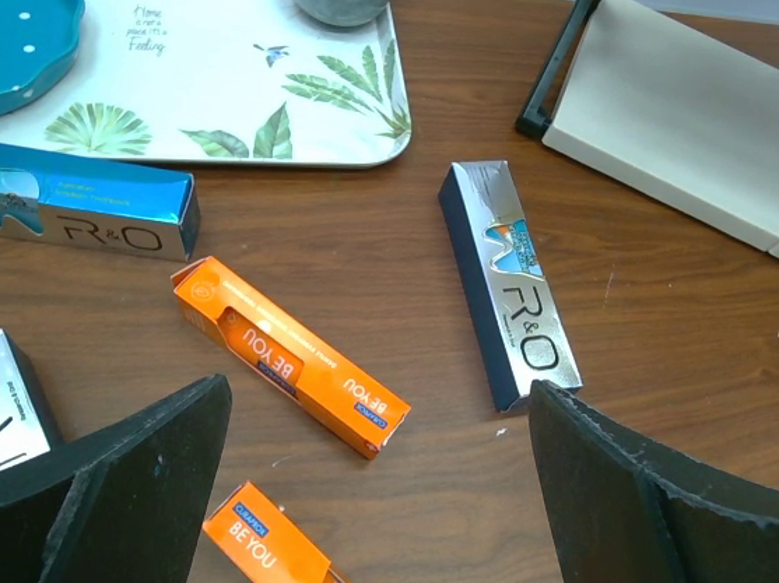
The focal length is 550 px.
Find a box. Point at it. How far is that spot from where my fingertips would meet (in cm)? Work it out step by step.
Where the fingertips would meet: pixel (377, 392), depth ≈ 14.8 cm
Box: pixel (11, 192), depth ≈ 32.3 cm
Ahead = object depth − fingertip depth = 32.3 − 14.8 = 17.5 cm
Right of the fingertips ≈ -22.9 cm
Down from the fingertips ≈ -9.0 cm
Total distance = √(ahead² + right² + down²) = √(17.5² + (-22.9)² + (-9.0)²) = 30.2 cm
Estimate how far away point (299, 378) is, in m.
0.323
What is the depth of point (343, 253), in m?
0.408
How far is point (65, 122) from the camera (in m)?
0.400
